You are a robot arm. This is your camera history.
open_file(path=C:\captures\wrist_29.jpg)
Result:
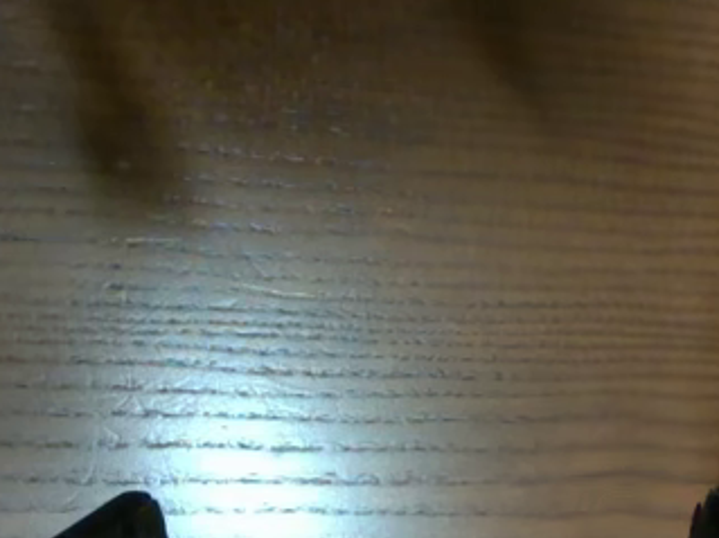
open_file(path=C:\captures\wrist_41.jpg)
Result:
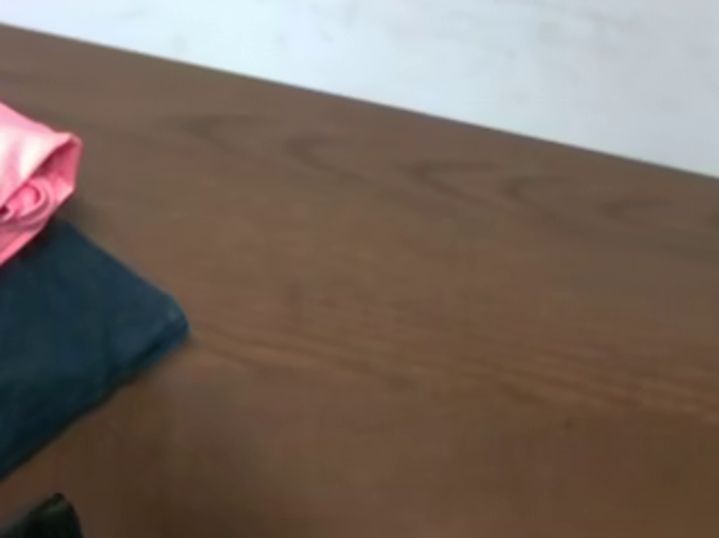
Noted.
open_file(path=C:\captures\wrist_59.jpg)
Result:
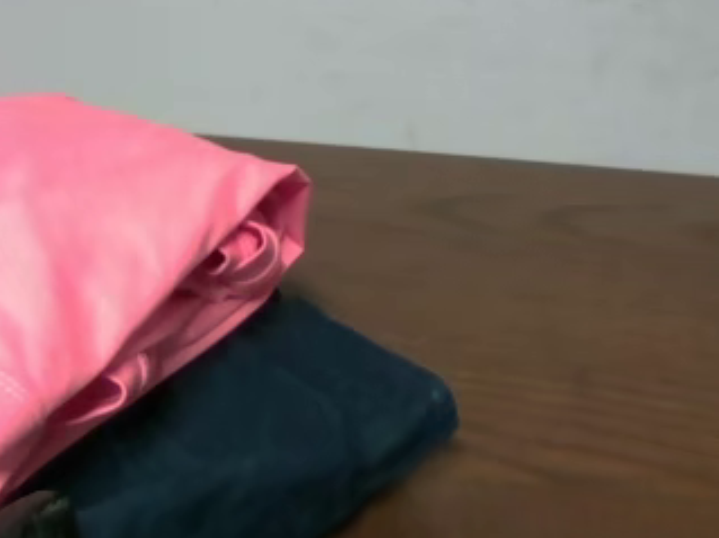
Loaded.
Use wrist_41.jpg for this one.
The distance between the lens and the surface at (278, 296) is 51.5cm.
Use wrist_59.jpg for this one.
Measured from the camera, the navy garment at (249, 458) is 25.4cm away.
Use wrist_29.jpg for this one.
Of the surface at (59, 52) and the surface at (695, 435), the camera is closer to the surface at (59, 52).
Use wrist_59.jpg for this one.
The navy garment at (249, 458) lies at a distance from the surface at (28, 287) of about 8.9cm.
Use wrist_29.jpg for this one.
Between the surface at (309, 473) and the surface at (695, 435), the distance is 9.8cm.
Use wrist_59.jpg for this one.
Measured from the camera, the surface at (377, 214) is 52.0cm away.
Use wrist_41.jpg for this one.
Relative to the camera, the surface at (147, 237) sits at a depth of 52.8cm.
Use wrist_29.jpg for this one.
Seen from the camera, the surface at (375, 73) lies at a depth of 14.0cm.
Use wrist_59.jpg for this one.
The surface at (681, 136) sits 56.8cm from the camera.
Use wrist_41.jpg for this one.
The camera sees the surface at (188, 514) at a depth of 38.9cm.
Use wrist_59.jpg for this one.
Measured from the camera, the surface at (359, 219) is 51.3cm away.
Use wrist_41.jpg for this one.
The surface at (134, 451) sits 40.8cm from the camera.
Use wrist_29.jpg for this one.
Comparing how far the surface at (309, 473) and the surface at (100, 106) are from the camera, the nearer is the surface at (100, 106).
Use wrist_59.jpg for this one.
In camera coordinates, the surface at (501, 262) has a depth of 46.7cm.
